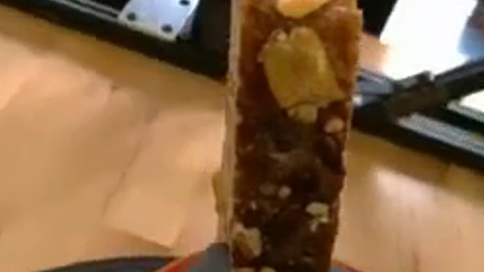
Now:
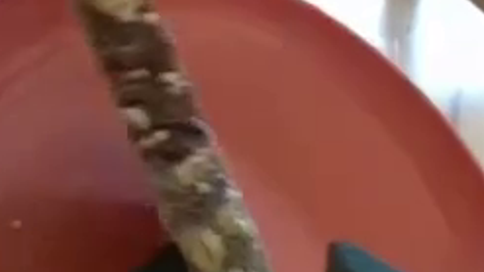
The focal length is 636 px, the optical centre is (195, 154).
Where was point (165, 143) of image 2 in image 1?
moved
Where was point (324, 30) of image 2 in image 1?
hidden
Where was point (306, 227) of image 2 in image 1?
out of view
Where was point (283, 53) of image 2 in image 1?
out of view
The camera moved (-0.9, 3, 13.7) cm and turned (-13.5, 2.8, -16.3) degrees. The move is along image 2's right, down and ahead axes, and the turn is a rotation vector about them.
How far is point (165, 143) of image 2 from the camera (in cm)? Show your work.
Same point in image 1: it moved, so can't triangulate
Depth ≈ 10.0 cm
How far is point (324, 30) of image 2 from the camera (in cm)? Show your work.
Same point in image 1: hidden, so can't triangulate
Depth ≈ 21.4 cm
